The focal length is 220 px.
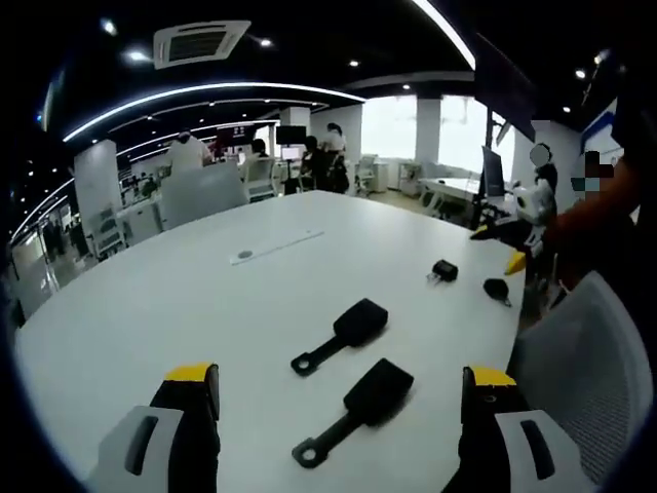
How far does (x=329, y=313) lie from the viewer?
1.173 ft

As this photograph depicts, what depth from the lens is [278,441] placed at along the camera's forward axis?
17.1 centimetres

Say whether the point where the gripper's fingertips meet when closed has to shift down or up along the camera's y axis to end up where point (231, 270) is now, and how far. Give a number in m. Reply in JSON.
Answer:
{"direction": "up", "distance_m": 0.037}

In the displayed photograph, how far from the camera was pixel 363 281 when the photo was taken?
436mm

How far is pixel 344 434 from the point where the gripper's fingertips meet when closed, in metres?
0.14

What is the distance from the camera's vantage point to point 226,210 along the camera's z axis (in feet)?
3.35

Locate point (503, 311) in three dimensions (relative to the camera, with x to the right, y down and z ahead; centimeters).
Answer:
(32.8, 10.0, 33.6)

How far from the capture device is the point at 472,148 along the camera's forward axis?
3.33 meters

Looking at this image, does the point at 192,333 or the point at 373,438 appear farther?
the point at 192,333

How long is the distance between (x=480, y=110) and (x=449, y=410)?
4943 millimetres

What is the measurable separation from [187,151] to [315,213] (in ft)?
7.21

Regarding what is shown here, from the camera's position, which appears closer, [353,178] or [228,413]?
[228,413]

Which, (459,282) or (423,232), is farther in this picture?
(423,232)

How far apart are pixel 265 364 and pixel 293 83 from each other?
5.77 metres

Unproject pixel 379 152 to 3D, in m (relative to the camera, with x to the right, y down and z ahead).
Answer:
(1.013, -2.761, 4.950)

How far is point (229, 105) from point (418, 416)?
22.985ft

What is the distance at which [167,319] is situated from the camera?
1.035 feet

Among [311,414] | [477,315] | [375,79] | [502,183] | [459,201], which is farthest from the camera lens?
[375,79]

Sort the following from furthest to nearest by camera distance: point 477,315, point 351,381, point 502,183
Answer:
1. point 502,183
2. point 477,315
3. point 351,381

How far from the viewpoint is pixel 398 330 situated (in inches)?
12.67

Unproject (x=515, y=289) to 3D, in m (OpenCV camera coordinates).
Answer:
(0.424, 0.066, 0.393)

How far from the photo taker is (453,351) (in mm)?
274

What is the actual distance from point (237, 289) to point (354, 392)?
0.32 meters

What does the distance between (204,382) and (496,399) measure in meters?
0.13

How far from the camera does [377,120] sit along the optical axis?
4695 millimetres

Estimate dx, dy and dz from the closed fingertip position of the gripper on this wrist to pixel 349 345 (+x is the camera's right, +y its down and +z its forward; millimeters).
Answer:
(11, 60, 175)

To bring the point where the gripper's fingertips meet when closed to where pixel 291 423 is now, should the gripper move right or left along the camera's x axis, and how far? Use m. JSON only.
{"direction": "left", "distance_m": 0.058}
